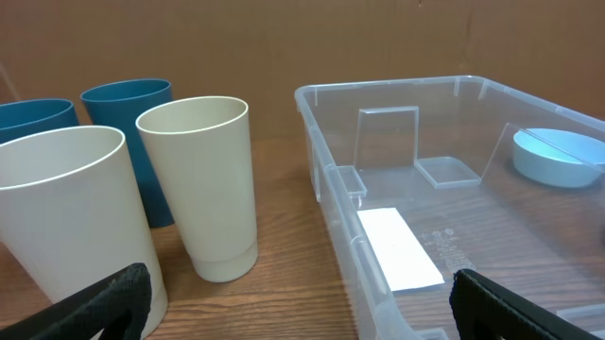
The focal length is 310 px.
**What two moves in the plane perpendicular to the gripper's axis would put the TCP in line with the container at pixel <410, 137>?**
Aligning the claw with the container at pixel <410, 137> in the gripper's own frame takes 16.1 centimeters right and 8.6 centimeters down.

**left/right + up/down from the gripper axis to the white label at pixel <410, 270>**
The sideways and vertical offset from the gripper's axis to the white label at pixel <410, 270> is 10.6 centimeters right and 15.0 centimeters down.

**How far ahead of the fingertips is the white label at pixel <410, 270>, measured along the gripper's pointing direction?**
Around 15.8 centimeters forward.

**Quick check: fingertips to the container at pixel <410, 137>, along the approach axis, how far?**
36.9 centimeters ahead.

